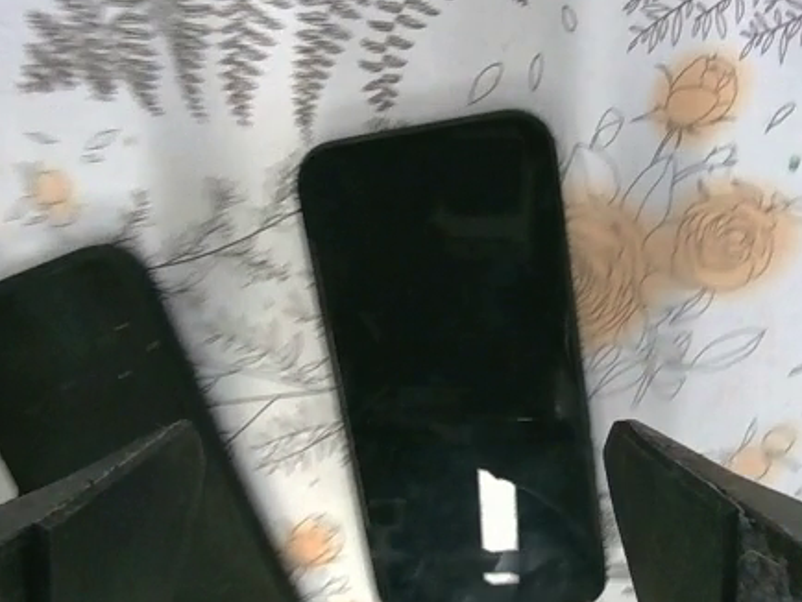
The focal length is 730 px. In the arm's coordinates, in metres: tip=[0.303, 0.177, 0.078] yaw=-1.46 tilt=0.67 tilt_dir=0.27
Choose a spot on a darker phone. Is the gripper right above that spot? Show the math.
Darker phone: pixel (433, 222)
Spot straight below the gripper: (427, 375)
Gap right in the image: about 0.002 m
Gap up in the image: about 0.043 m
Image right, in the arm's axes = (cos(yaw), sin(yaw)) = (cos(-1.46), sin(-1.46)) = (0.111, -0.994)
Image up, in the arm's axes = (-sin(yaw), cos(yaw)) = (0.994, 0.111)
Move = gap right * image right + gap up * image up = 0.002 * (0.111, -0.994) + 0.043 * (0.994, 0.111) = (0.043, 0.003) m
Goal = tip + move = (0.303, 0.177) + (0.043, 0.003) = (0.346, 0.180) m
Length of the move = sqrt(0.043^2 + 0.003^2) = 0.043 m
Lined up (within 0.02 m)? 0.043 >= 0.02, so no
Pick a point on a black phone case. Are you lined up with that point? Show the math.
Black phone case: pixel (60, 361)
Spot straight below the gripper: (427, 375)
Gap right in the image: about -0.114 m
Gap up in the image: about 0.002 m
Image right, in the arm's axes = (cos(yaw), sin(yaw)) = (cos(-1.46), sin(-1.46)) = (0.111, -0.994)
Image up, in the arm's axes = (-sin(yaw), cos(yaw)) = (0.994, 0.111)
Move = gap right * image right + gap up * image up = -0.114 * (0.111, -0.994) + 0.002 * (0.994, 0.111) = (-0.011, 0.114) m
Goal = tip + move = (0.303, 0.177) + (-0.011, 0.114) = (0.292, 0.291) m
Length of the move = sqrt((-0.011)^2 + 0.114^2) = 0.115 m
Lined up (within 0.02 m)? 0.115 >= 0.02, so no
